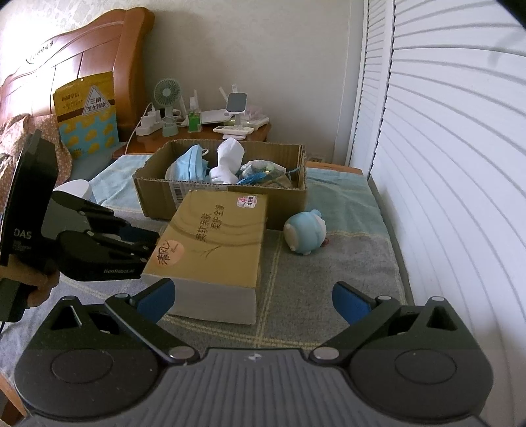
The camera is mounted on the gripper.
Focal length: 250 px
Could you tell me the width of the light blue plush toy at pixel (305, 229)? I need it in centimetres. 4.8 centimetres
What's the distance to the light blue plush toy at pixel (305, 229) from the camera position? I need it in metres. 0.260 metres
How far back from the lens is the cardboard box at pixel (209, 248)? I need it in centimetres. 20.4 centimetres
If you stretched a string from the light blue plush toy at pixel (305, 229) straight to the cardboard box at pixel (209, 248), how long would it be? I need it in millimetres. 110 millimetres
